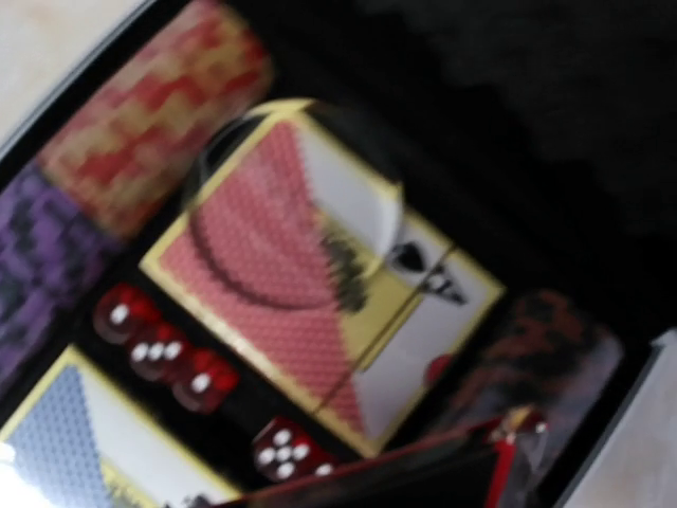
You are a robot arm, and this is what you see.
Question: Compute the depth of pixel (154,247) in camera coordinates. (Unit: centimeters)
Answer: 15.5 cm.

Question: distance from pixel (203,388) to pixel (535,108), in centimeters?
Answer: 12.4 cm.

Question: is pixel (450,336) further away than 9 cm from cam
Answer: Yes.

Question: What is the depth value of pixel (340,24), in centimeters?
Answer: 15.4 cm.

